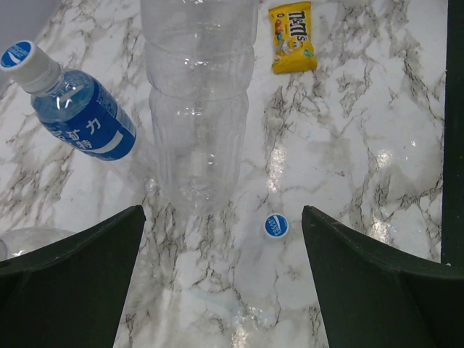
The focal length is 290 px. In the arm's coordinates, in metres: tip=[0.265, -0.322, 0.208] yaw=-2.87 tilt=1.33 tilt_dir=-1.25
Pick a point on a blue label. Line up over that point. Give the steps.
Blue label: at (100, 130)
Going straight down, the gripper lands at: (261, 266)
Gap right in the image ≈ -0.122 m
Gap up in the image ≈ 0.097 m
Image right, in the arm's axes = (cos(yaw), sin(yaw)) = (cos(-2.87), sin(-2.87)) = (-0.963, -0.268)
Image up, in the arm's axes = (-sin(yaw), cos(yaw)) = (0.268, -0.963)
Move = gap right × image right + gap up × image up = -0.122 × (-0.963, -0.268) + 0.097 × (0.268, -0.963) = (0.143, -0.061) m
Target = tip + move = (0.265, -0.322) + (0.143, -0.061) = (0.408, -0.383) m
Distance to move = √(0.143² + (-0.061)²) = 0.155 m
Already lined up (within 0.02 m)? 0.155 ≥ 0.02, so no
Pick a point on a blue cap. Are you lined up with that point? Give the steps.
Blue cap: at (276, 224)
Going straight down, the gripper lands at: (261, 266)
Gap right in the image ≈ 0.020 m
Gap up in the image ≈ 0.042 m
Image right, in the arm's axes = (cos(yaw), sin(yaw)) = (cos(-2.87), sin(-2.87)) = (-0.963, -0.268)
Image up, in the arm's axes = (-sin(yaw), cos(yaw)) = (0.268, -0.963)
Move = gap right × image right + gap up × image up = 0.020 × (-0.963, -0.268) + 0.042 × (0.268, -0.963) = (-0.008, -0.046) m
Target = tip + move = (0.265, -0.322) + (-0.008, -0.046) = (0.257, -0.368) m
Distance to move = √((-0.008)² + (-0.046)²) = 0.047 m
Lined up (within 0.02 m)? 0.047 ≥ 0.02, so no
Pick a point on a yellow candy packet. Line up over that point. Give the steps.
Yellow candy packet: at (291, 18)
Going straight down, the gripper lands at: (261, 266)
Gap right in the image ≈ 0.062 m
Gap up in the image ≈ 0.354 m
Image right, in the arm's axes = (cos(yaw), sin(yaw)) = (cos(-2.87), sin(-2.87)) = (-0.963, -0.268)
Image up, in the arm's axes = (-sin(yaw), cos(yaw)) = (0.268, -0.963)
Move = gap right × image right + gap up × image up = 0.062 × (-0.963, -0.268) + 0.354 × (0.268, -0.963) = (0.035, -0.358) m
Target = tip + move = (0.265, -0.322) + (0.035, -0.358) = (0.300, -0.680) m
Distance to move = √(0.035² + (-0.358)²) = 0.360 m
Already lined up (within 0.02 m)? 0.360 ≥ 0.02, so no
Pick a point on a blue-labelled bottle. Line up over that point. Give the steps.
Blue-labelled bottle: at (71, 103)
Going straight down, the gripper lands at: (261, 266)
Gap right in the image ≈ -0.128 m
Gap up in the image ≈ 0.103 m
Image right, in the arm's axes = (cos(yaw), sin(yaw)) = (cos(-2.87), sin(-2.87)) = (-0.963, -0.268)
Image up, in the arm's axes = (-sin(yaw), cos(yaw)) = (0.268, -0.963)
Move = gap right × image right + gap up × image up = -0.128 × (-0.963, -0.268) + 0.103 × (0.268, -0.963) = (0.151, -0.065) m
Target = tip + move = (0.265, -0.322) + (0.151, -0.065) = (0.416, -0.387) m
Distance to move = √(0.151² + (-0.065)²) = 0.164 m
Already lined up (within 0.02 m)? 0.164 ≥ 0.02, so no
